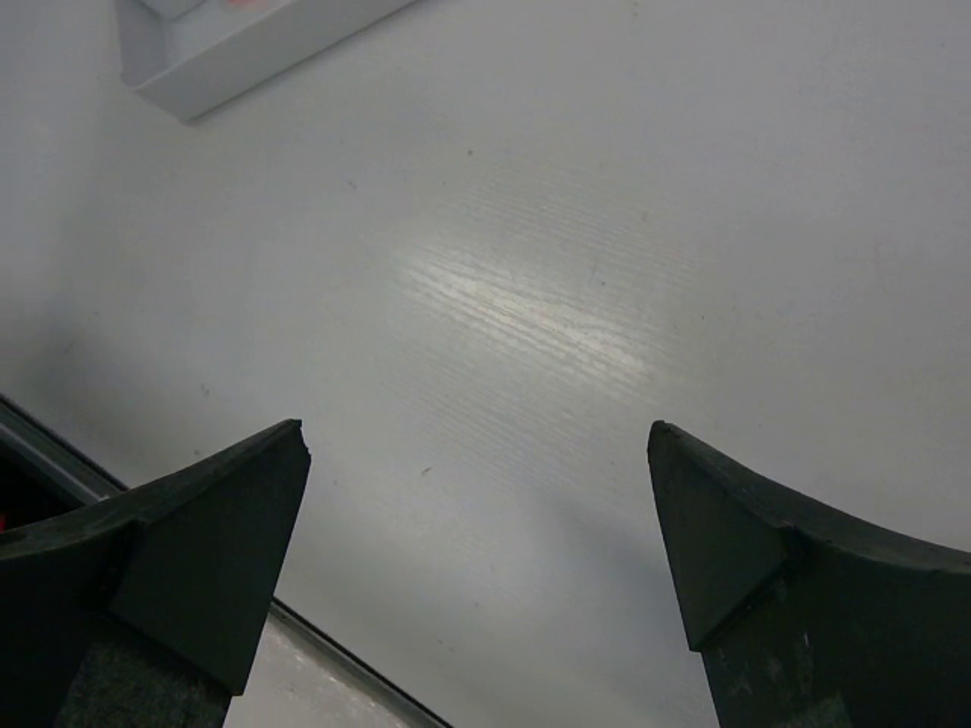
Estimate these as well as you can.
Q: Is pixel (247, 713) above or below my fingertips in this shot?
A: In the shot, pixel (247, 713) is below the fingertips.
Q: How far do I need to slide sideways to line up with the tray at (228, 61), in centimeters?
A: For the tray at (228, 61): 16 centimetres left.
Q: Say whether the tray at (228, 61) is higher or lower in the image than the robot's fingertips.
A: The tray at (228, 61) is higher in the image.
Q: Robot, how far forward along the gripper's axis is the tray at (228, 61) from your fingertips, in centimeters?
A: The tray at (228, 61) is 30 centimetres ahead.
